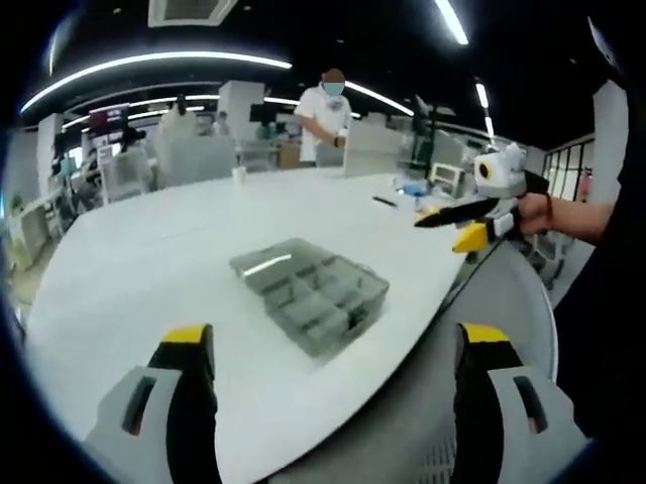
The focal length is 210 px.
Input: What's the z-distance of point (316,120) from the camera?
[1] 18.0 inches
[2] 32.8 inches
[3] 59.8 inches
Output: 3
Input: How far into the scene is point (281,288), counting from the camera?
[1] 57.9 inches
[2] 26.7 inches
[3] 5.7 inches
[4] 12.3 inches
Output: 4
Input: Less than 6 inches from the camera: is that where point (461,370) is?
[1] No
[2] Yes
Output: 2
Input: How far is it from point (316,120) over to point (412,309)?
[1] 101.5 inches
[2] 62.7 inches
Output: 2
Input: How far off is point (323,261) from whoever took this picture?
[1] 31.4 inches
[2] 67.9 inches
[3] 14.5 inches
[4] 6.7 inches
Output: 3
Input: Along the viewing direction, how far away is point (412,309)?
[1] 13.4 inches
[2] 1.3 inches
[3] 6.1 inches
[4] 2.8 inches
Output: 1
